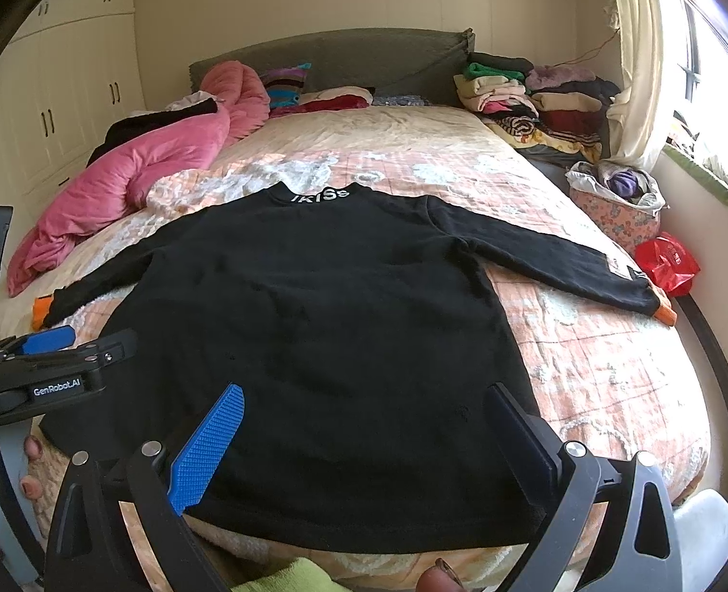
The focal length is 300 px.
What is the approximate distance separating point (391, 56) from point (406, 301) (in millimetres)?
2045

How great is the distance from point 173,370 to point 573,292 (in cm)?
40.9

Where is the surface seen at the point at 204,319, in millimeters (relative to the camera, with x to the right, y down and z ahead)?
(-154, 22, 257)

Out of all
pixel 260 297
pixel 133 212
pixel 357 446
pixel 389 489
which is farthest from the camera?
pixel 133 212

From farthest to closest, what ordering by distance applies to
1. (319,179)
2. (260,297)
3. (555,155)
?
(555,155) > (319,179) > (260,297)

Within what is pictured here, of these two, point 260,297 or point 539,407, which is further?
point 260,297

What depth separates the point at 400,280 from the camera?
285 mm

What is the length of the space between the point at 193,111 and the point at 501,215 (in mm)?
1043

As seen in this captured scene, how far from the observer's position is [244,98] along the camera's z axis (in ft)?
4.569

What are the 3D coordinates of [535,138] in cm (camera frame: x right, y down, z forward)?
(92.8, -86.2, 123.6)

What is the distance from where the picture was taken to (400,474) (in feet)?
0.527

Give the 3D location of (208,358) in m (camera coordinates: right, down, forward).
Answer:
(-0.136, 0.054, 0.228)

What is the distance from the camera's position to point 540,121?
122.3 cm

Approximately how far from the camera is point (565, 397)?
0.188 m

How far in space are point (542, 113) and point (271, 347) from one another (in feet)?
5.883

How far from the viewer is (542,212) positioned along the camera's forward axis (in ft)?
1.387

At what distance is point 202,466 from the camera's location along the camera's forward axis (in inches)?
2.69

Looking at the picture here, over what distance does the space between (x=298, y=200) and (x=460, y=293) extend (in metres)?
0.303

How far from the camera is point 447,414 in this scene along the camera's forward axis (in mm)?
187

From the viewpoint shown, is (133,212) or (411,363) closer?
(411,363)

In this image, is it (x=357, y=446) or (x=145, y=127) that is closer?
(x=357, y=446)

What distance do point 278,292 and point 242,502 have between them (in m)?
0.191

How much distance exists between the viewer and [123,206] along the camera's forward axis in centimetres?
57.9
